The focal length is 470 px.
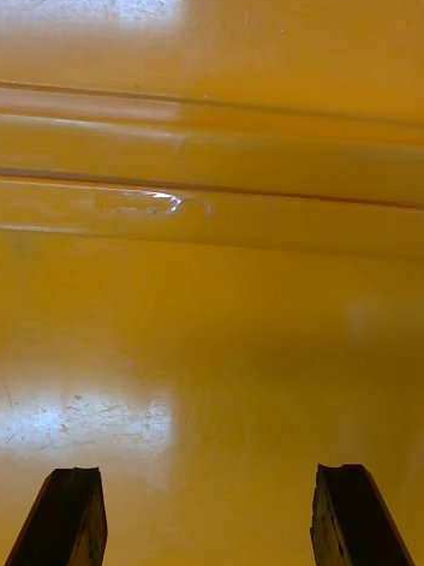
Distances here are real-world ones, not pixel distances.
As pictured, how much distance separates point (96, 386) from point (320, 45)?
0.173 m

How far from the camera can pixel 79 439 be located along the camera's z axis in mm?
233

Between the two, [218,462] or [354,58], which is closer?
[354,58]

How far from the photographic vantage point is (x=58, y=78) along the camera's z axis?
0.565 ft

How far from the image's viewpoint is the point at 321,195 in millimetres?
124

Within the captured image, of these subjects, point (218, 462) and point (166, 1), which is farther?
point (218, 462)

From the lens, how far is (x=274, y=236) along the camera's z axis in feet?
0.425

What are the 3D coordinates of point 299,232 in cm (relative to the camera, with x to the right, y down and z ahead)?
(2.4, -1.4, 12.9)

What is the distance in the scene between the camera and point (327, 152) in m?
0.120

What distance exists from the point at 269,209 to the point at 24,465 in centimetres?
19.2

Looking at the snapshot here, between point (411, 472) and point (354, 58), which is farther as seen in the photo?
point (411, 472)

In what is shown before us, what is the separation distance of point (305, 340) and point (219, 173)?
113mm

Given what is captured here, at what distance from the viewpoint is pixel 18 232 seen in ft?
0.428

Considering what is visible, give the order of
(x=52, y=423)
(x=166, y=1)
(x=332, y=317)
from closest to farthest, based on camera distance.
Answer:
(x=166, y=1) < (x=332, y=317) < (x=52, y=423)

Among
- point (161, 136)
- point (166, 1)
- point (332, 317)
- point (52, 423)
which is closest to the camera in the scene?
point (161, 136)

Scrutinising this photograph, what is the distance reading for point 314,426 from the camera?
0.230 m

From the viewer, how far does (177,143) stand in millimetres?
119

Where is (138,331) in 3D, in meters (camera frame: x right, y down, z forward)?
(-0.033, 0.021, 0.211)

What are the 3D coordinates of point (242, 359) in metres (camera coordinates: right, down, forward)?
(0.014, 0.035, 0.217)

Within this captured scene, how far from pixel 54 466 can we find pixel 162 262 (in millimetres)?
123

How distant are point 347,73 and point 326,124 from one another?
0.77 inches

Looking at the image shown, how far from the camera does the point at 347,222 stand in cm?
12.8

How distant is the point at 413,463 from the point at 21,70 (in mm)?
250
